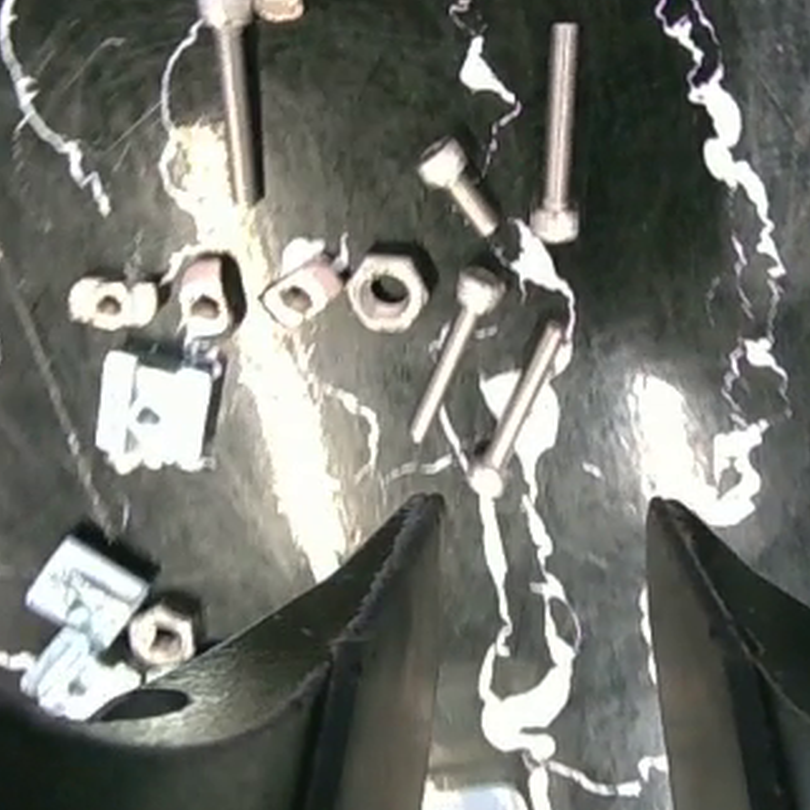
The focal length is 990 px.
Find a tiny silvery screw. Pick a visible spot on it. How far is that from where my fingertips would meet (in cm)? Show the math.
Where the fingertips would meet: pixel (543, 523), depth ≈ 14.9 cm
Tiny silvery screw: pixel (485, 478), depth ≈ 18.7 cm
Forward = object depth − fingertip depth = 18.7 − 14.9 = 3.8 cm
Right of the fingertips ≈ -1.1 cm
Down from the fingertips ≈ -0.3 cm
Distance = √(forward² + right² + down²) = √(3.8² + (-1.1)² + (-0.3)²) = 4.0 cm
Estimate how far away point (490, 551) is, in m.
0.203
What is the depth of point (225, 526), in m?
0.200
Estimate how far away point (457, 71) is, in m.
0.165
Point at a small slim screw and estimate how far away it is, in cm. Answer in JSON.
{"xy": [228, 11], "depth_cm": 15.7}
